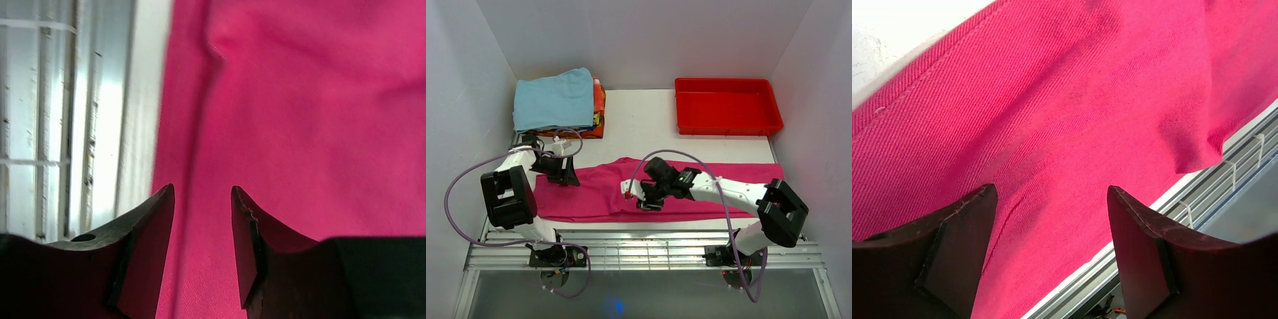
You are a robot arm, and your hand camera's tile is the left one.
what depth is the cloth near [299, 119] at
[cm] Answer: 19.7cm.
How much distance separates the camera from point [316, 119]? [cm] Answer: 19.8cm.
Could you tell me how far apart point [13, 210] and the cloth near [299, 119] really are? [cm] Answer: 24.2cm.
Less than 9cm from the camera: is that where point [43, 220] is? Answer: No.
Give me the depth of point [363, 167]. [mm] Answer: 206mm.
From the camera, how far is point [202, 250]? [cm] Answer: 21.4cm.
